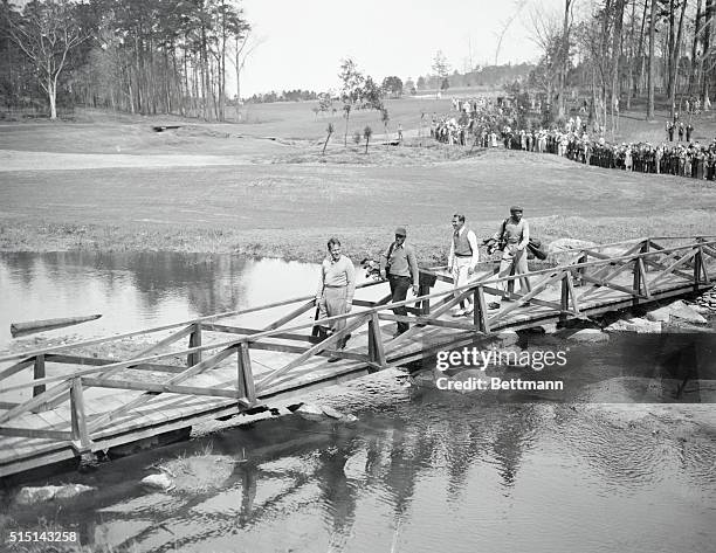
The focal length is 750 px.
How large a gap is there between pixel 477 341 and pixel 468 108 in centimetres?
4355

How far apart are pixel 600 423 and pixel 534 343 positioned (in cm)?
405

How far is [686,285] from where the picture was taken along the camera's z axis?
15.2 metres

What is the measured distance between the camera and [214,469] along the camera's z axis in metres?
8.75

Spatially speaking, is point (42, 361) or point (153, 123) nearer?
point (42, 361)

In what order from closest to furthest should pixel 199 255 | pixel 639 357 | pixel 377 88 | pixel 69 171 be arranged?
1. pixel 639 357
2. pixel 199 255
3. pixel 69 171
4. pixel 377 88

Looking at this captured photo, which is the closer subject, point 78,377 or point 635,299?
point 78,377

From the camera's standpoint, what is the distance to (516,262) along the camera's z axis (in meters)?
13.1

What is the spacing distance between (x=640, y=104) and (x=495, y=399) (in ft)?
174

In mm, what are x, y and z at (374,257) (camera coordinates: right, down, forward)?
(464, -512, 20438)

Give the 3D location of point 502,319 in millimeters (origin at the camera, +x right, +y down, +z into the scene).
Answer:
(2373, 711, 12266)

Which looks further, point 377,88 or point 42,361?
point 377,88

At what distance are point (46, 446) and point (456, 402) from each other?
5.80 metres

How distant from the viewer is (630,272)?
1869 centimetres

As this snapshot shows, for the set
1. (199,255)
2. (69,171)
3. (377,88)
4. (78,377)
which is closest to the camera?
(78,377)

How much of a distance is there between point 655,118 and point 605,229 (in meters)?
30.8

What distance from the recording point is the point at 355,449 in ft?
30.7

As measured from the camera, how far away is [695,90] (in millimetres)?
55250

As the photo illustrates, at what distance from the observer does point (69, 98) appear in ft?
197

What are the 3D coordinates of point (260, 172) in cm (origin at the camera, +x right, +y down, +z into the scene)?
(-457, -487, 3497)

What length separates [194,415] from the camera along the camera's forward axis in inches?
341

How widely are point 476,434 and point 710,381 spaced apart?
15.8 ft

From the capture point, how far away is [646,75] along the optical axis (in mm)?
74938
